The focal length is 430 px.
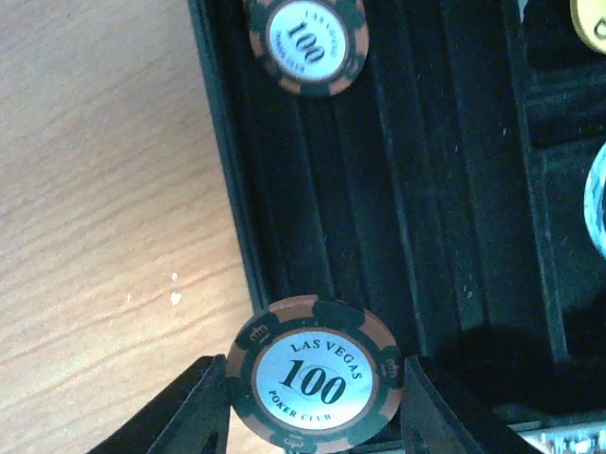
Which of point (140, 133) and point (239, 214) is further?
point (140, 133)

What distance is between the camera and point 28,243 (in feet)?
0.59

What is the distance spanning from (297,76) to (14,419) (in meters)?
0.19

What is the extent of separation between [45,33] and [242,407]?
0.16 meters

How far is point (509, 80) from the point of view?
0.13m

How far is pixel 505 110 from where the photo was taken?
0.14m

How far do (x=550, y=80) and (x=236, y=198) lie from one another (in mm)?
106

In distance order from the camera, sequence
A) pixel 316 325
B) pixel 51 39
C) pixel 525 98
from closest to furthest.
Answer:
pixel 316 325
pixel 525 98
pixel 51 39

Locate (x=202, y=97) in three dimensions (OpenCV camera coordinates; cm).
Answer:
(-3.9, -5.0, 16.6)

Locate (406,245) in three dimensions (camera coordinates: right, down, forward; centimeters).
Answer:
(3.6, 0.6, 14.8)

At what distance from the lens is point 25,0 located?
0.17 metres

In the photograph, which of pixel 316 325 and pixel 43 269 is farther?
pixel 43 269

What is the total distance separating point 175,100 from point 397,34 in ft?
0.28

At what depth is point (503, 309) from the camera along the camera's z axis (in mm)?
145

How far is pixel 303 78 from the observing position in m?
0.14

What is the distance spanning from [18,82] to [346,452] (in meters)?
0.19

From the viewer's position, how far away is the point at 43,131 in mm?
175

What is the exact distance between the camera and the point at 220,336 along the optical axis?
17.8 cm

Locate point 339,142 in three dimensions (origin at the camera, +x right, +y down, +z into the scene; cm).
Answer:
(1.2, -2.9, 14.7)

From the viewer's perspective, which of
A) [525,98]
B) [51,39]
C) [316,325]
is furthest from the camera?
[51,39]

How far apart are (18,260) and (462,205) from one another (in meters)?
0.18

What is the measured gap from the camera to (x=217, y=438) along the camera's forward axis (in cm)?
8.3

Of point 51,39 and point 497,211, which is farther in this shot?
point 51,39
